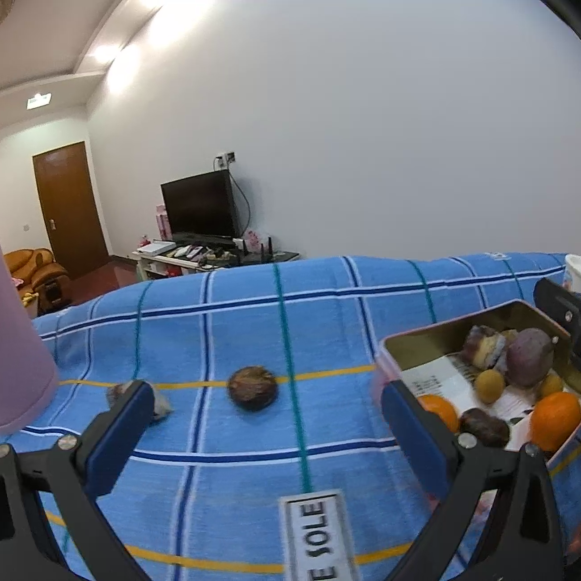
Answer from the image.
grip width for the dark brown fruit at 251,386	37 millimeters.
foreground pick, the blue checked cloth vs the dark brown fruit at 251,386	The blue checked cloth.
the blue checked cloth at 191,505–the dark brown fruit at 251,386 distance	102 millimeters.
